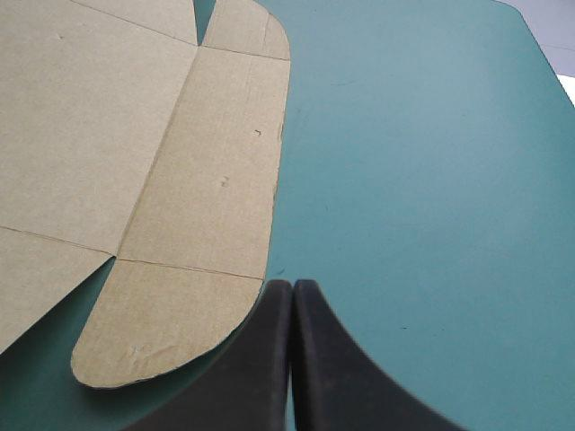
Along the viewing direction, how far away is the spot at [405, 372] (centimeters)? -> 27.1 cm
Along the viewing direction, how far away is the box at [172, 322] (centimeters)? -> 26.7 cm
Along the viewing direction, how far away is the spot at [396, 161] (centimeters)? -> 40.1 cm
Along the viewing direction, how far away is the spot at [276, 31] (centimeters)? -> 51.8 cm
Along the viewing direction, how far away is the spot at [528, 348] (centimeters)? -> 29.5 cm
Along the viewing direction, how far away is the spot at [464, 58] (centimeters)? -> 54.6 cm
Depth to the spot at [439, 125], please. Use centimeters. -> 44.7 cm
